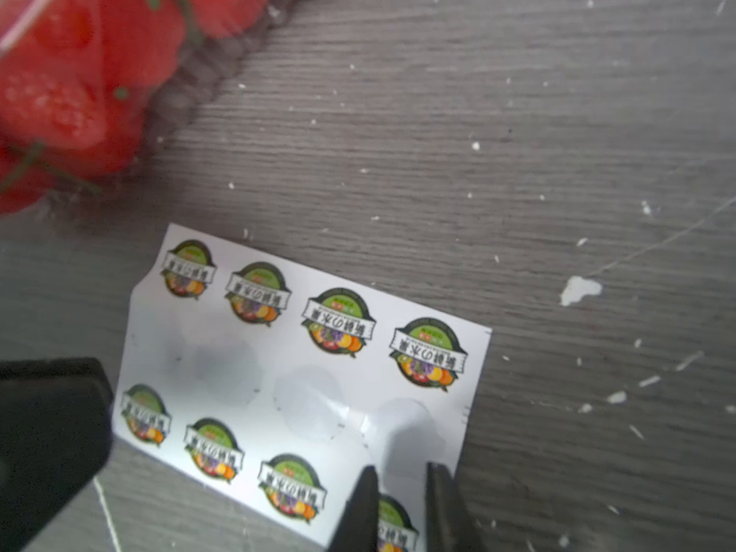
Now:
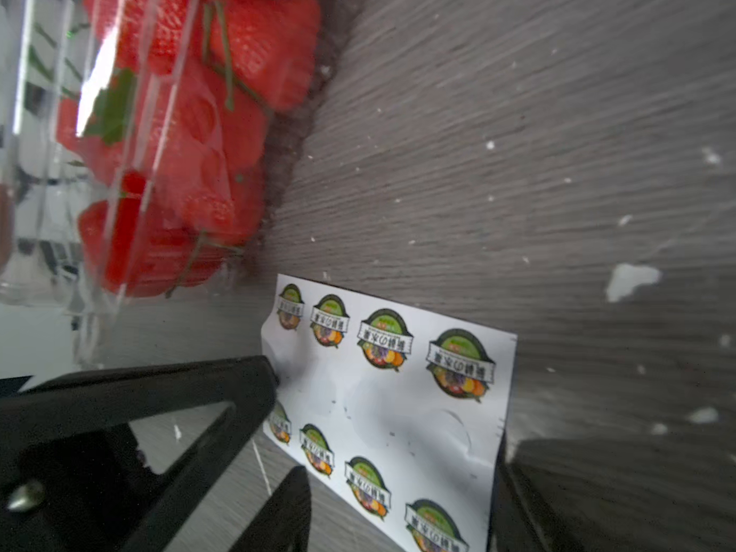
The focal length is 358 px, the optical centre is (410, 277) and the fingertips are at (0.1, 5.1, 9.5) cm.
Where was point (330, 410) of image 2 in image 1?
[248, 400]
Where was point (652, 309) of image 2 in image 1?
[592, 315]
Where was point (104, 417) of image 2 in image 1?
out of view
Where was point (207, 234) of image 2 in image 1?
[43, 148]
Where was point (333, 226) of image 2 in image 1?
[267, 177]
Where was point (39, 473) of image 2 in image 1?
out of view
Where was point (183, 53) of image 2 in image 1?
out of view
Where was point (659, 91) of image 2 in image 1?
[618, 149]
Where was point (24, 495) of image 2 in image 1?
out of view
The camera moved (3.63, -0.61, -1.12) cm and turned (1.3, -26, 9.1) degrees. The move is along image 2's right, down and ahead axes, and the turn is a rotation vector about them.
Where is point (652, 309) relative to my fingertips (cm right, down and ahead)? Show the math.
Match in image 1: (592, 315)
Lens distortion: small
Without the rotation = (592, 315) rotated by (-1.3, 26, -9.1) degrees = (892, 283)
Shift in x = 892 - 652 = 240 px
Pixels from centre = 892 - 410 = 482 px
Depth = (focal length * move right - pixels from centre * move ahead) / shift = (358 * 3.63 - 482 * (-1.12)) / 240 = (1299.54 - (-539.84)) / 240 = 1839.38 / 240 = 7.7 cm
Right of the camera = (x - centre x) * depth / focal length = (652 - 410) * 7.7 / 358 = 5.2 cm
Down from the camera = (y - centre y) * depth / focal length = (309 - 277) * 7.7 / 358 = 0.7 cm
From the fingertips = (right, down, depth) - fingertips = (5.2, 0.7, 7.7) - (0.1, 5.1, 9.5) = (5.1, -4.4, -1.8) cm
Between the fingers? no
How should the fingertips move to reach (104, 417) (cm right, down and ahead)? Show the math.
Match in image 1: out of view, so can't triangulate
Depth by eye: about 9.4 cm
Right of the camera: about -8.1 cm
Down from the camera: about 3.4 cm
From the fingertips = (right, down, depth) - fingertips = (-8.1, 3.4, 9.4) - (0.1, 5.1, 9.5) = (-8.2, -1.7, -0.1) cm
Between the fingers? no
